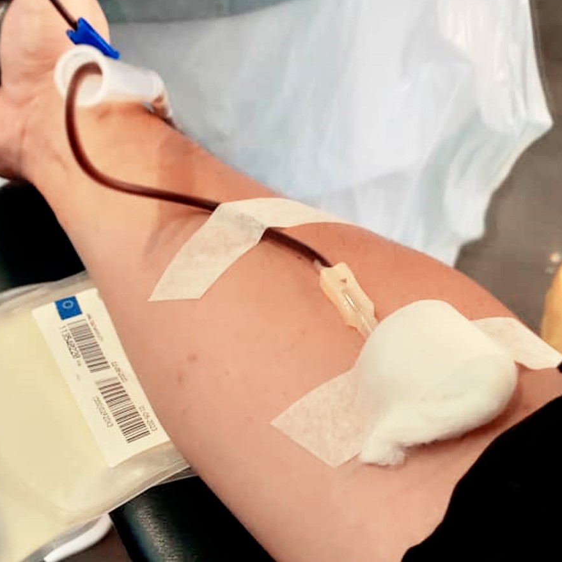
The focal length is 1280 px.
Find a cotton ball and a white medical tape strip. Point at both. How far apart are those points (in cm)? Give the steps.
Cotton ball: pixel (429, 380), depth ~ 52.2 cm
White medical tape strip: pixel (407, 389), depth ~ 52.6 cm
Difference across the image ~ 0.9 cm
Depth difference = 52.6 - 52.2 = 0.4 cm
Distance = sqrt(difference across the image**2 + depth difference**2) = sqrt(0.9**2 + 0.4**2) = 1.0 cm
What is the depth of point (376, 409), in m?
0.538
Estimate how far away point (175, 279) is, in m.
0.613
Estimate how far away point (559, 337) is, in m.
1.005
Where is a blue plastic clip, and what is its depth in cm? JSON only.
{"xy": [91, 38], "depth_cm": 67.1}
